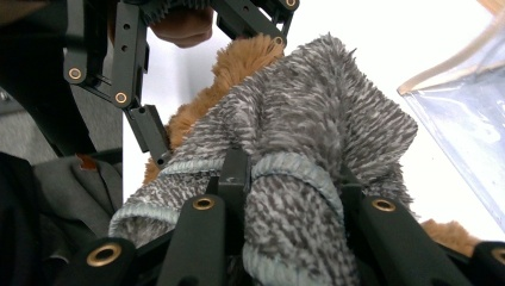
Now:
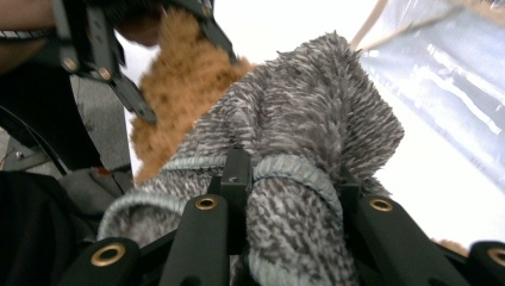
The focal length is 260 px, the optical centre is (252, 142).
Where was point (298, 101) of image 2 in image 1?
moved
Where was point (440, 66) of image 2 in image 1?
out of view
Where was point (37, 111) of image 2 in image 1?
[16, 78]
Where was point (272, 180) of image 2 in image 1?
moved
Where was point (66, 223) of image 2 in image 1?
[32, 238]
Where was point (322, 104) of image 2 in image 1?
moved
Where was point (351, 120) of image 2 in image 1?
moved
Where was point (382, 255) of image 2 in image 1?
on the gripper
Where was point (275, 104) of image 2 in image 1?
moved
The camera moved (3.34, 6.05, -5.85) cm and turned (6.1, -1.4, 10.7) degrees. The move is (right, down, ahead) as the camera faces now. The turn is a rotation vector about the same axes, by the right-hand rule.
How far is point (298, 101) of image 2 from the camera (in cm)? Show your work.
Match in image 1: it moved, so can't triangulate
Depth by eye ≈ 9.5 cm
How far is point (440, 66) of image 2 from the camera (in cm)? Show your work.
Match in image 1: out of view, so can't triangulate
Depth by eye ≈ 31.8 cm
